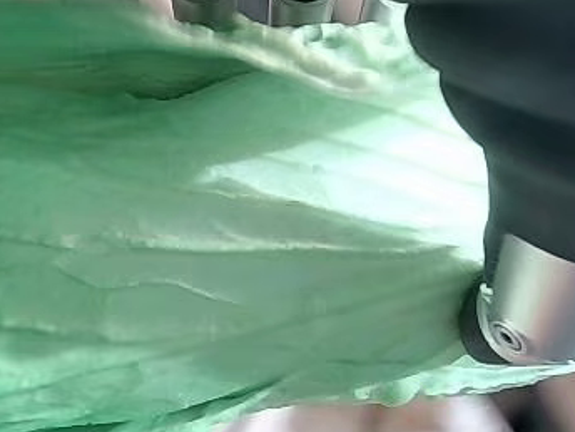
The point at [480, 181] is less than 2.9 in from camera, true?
No.
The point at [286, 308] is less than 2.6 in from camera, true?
No.
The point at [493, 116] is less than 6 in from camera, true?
Yes.
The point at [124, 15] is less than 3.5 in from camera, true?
No.
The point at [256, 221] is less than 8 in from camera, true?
Yes.
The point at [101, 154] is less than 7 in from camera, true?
Yes.
